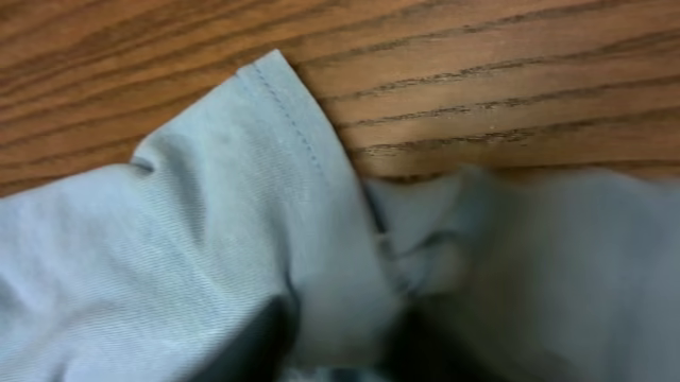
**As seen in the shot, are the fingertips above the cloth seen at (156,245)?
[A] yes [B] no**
B

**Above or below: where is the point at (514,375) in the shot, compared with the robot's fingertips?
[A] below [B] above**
A

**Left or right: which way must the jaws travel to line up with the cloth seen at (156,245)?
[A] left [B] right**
A

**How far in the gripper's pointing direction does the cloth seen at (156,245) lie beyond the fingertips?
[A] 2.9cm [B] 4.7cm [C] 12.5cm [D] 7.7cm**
A

